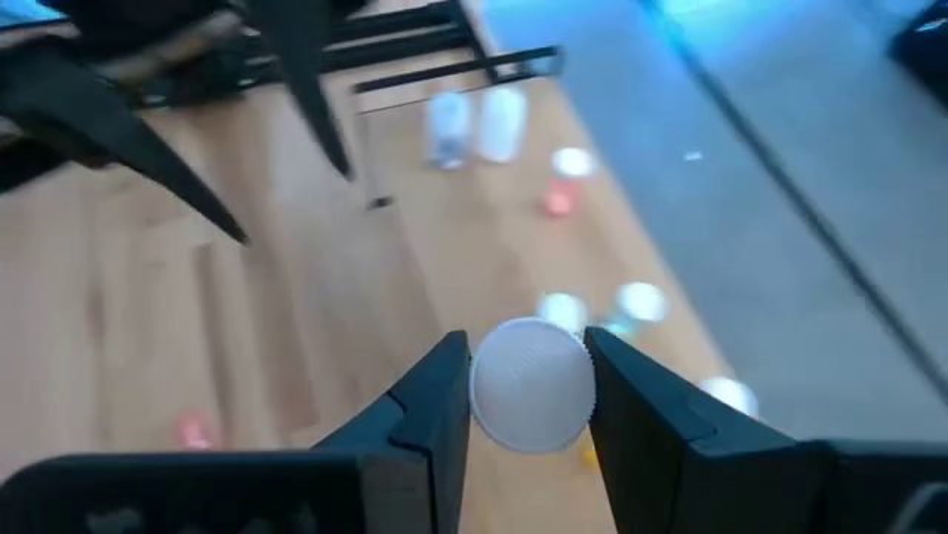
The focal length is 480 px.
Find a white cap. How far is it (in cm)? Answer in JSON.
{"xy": [531, 365], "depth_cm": 9.3}
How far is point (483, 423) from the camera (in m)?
0.092
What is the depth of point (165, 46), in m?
0.182
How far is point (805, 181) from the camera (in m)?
1.793
